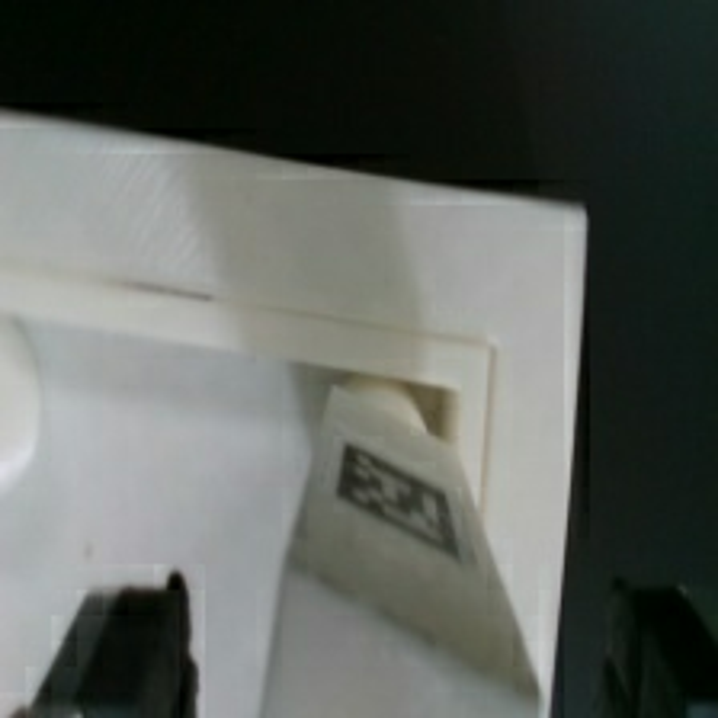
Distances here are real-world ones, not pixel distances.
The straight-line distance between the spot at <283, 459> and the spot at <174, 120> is 64 mm.
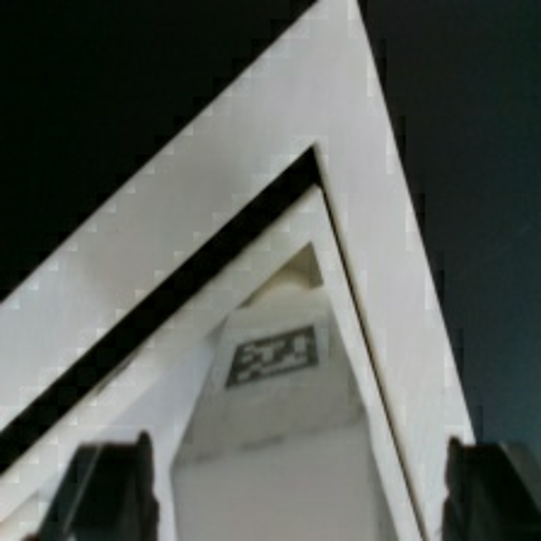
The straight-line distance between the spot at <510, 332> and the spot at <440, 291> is 27 mm.
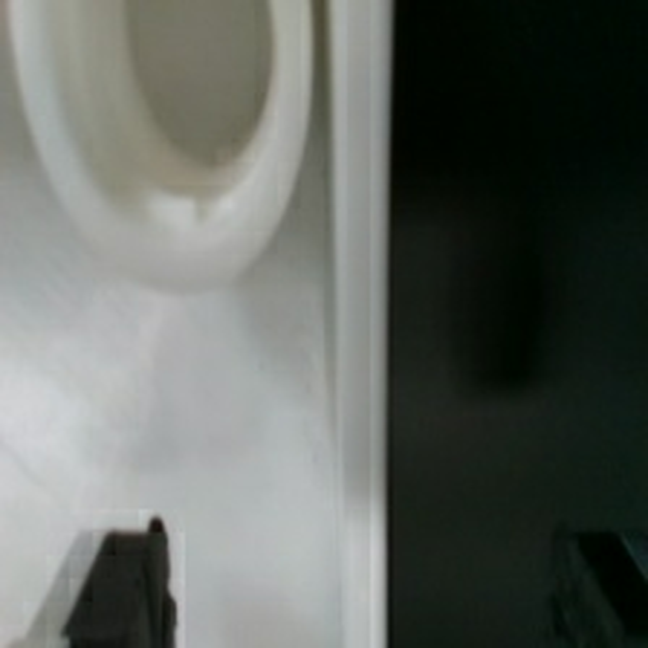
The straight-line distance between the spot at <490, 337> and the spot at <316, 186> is 41 mm.
